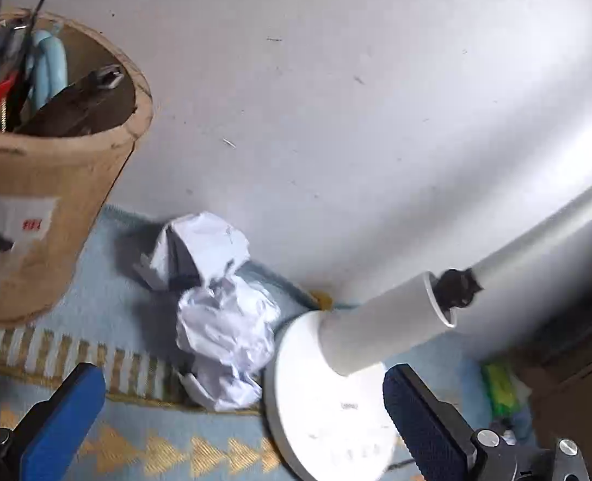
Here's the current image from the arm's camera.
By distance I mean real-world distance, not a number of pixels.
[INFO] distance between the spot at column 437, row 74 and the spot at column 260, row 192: 12.8 cm.
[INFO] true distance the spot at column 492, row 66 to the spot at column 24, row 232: 23.4 cm.
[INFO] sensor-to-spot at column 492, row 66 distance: 15.1 cm.
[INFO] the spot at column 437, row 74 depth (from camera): 15.6 cm.
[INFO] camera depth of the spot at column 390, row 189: 21.7 cm.
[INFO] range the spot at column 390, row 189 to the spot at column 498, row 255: 8.5 cm.
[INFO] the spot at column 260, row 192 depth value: 20.4 cm.
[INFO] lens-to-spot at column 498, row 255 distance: 18.8 cm.
